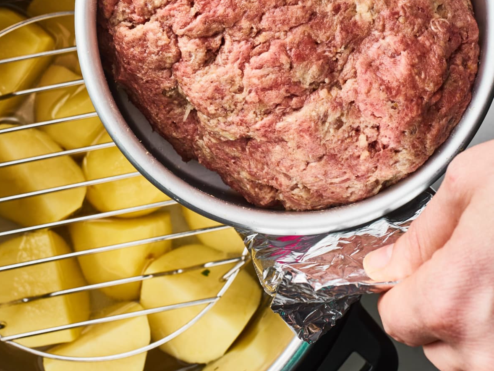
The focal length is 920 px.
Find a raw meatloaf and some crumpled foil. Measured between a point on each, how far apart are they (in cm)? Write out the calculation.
Raw meatloaf: at (286, 25), depth ≈ 34.0 cm
Crumpled foil: at (324, 269), depth ≈ 39.5 cm
Difference in the image plane ≈ 10.0 cm
Depth difference = 39.5 − 34.0 = 5.5 cm
Distance = √(difference in the image plane² + depth difference²) = √(10.0² + 5.5²) = 11.4 cm
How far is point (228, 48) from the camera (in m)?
0.346
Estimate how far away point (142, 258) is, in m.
0.484
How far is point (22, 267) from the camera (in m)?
0.479
